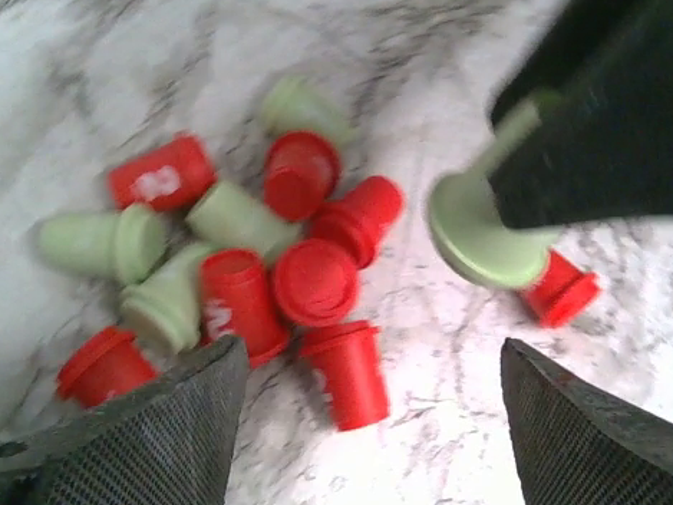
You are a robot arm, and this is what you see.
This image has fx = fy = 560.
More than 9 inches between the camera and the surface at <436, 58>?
yes
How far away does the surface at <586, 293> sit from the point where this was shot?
10.1 inches
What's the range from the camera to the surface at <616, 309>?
11.4 inches
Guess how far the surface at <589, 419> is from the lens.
3.4 inches
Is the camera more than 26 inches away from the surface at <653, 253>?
no
